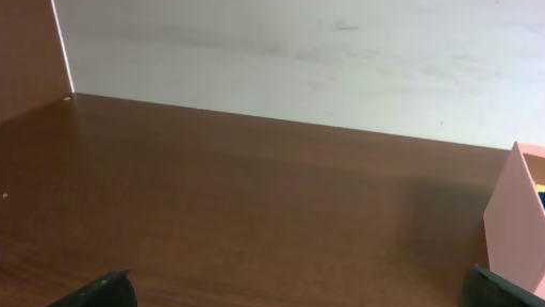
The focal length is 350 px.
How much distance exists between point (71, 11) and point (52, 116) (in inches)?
7.62

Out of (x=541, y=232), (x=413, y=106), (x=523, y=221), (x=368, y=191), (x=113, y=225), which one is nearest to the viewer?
(x=541, y=232)

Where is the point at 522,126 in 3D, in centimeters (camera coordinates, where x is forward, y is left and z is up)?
(54.7, -42.0, 4.6)

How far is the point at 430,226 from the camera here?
0.383 metres

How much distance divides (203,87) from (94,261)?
0.395m

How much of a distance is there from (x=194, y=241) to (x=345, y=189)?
201mm

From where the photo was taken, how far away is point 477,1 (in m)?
0.486

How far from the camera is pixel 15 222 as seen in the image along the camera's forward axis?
37.6 centimetres

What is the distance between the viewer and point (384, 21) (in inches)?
20.87

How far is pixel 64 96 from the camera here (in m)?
0.701

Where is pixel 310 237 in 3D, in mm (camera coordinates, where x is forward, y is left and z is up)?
(364, -41, -89)

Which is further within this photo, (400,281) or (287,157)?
(287,157)

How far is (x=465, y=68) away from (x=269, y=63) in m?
0.321

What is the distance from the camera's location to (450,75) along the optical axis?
539 millimetres

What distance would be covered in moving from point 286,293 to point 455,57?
1.481 feet

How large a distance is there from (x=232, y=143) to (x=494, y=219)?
0.372 m

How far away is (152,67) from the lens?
0.661 m

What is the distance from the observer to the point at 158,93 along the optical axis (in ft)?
2.239

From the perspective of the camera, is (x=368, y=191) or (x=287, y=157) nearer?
(x=368, y=191)

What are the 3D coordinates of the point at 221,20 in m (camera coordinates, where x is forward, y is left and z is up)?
(0.591, 0.083, 0.220)

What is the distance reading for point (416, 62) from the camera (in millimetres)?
544

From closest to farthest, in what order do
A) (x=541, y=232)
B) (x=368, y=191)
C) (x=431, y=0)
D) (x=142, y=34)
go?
(x=541, y=232) → (x=368, y=191) → (x=431, y=0) → (x=142, y=34)

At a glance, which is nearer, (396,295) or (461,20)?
(396,295)
